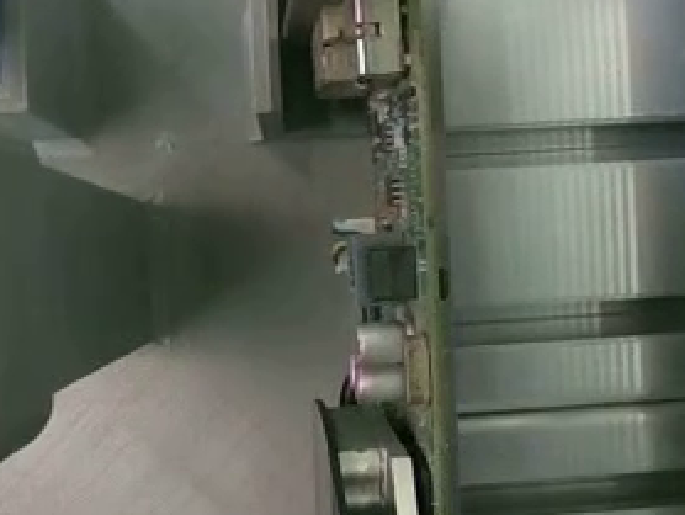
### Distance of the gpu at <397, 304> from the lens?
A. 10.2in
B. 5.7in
B

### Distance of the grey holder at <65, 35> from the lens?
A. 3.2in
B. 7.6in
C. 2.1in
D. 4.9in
B

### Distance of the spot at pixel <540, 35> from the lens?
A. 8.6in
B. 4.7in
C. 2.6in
A

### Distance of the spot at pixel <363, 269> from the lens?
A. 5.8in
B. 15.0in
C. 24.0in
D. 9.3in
A

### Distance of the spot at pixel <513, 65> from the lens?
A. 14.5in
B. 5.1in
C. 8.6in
C

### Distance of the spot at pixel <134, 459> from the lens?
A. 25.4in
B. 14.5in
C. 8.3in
C

